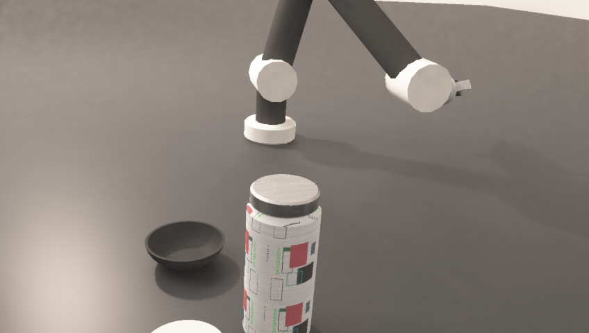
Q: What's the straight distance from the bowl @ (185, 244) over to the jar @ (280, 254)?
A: ~22.4 cm
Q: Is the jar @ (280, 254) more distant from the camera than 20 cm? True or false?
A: True
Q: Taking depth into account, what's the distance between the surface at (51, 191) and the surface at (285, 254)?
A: ~45.8 cm
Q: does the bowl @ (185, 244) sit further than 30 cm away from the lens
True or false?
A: True
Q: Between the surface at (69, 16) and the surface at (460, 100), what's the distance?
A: ~204.4 cm
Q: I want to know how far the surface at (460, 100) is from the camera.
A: ~137.6 cm
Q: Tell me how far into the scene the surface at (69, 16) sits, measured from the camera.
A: ~250.8 cm
